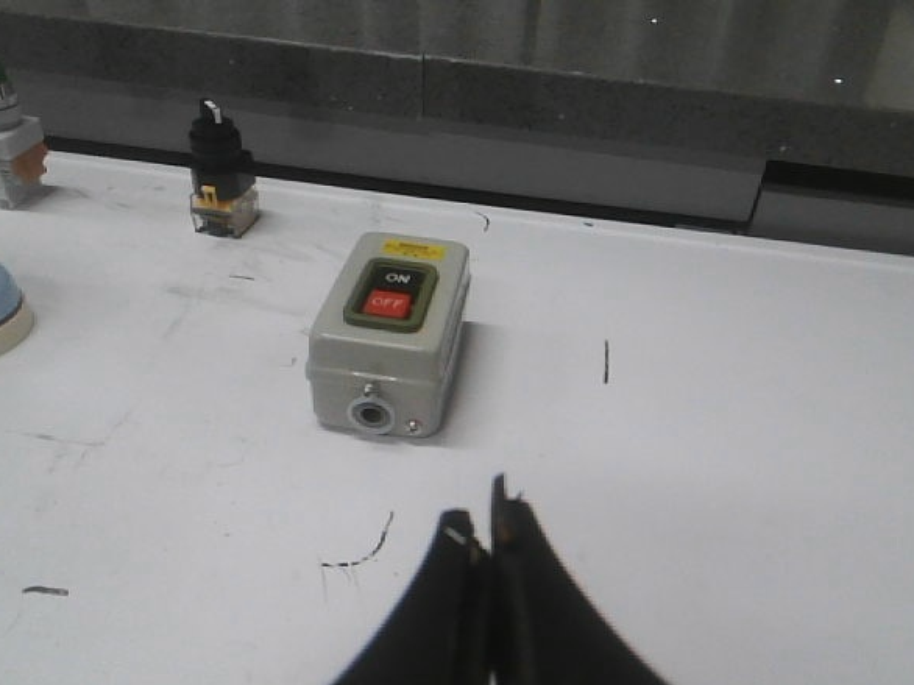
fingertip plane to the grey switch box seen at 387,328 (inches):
8.0
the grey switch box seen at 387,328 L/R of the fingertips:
left
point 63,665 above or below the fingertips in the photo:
below
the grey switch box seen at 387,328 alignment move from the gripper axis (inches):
left: 1.6 and down: 1.2
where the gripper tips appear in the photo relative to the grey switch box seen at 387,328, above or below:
below
